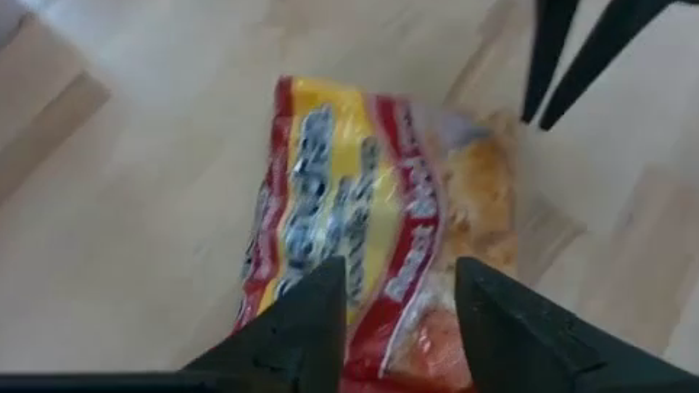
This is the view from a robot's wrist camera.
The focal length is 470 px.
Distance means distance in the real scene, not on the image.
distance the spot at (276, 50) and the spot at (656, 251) They're about 21.8 cm apart.
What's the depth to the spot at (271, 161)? 20.0 cm.
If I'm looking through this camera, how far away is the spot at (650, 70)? The spot at (650, 70) sits about 25.4 cm away.
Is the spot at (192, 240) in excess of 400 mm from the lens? Nope
